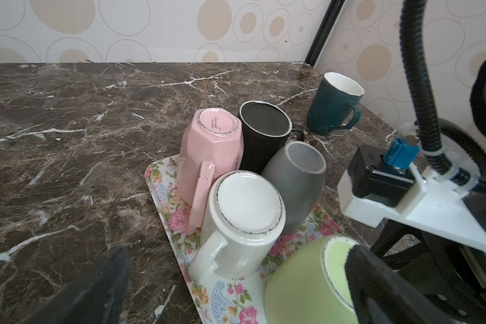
What direction, left or right, puts the gripper in line with the black mug near (267, 123)? Answer in a sentence.
To line up with the black mug near (267, 123), the gripper must shift right.

Is the gripper currently to the right of the pink mug near (211, 147), so that it must move left? Write 1 for yes and 0 for no.
1

Teleop check — nudging the hand 0.35 metres forward, would it still be short of the black mug near (267, 123)? Write 1 for yes and 0 for no.
0

Is the grey mug near (295, 169) less than 0.072 metres away from the gripper tips or not? Write 1 for yes and 0 for no.
0

how far r the fingers from the dark teal mug near (339, 92)
(Unit: m) Answer in a sentence.
The distance from the fingertips to the dark teal mug near (339, 92) is 0.405 metres.

How far across, left or right, is the white mug near (244, 216) from the jaws? (Unit: m) Answer in a sentence.
For the fingers to line up with the white mug near (244, 216), the hand should shift 0.010 metres right.

From the fingertips, how far forward (along the gripper axis) is the pink mug near (211, 147)? (Unit: m) Answer in a sentence.
The remaining forward travel before the fingers are even with the pink mug near (211, 147) is 0.149 metres.

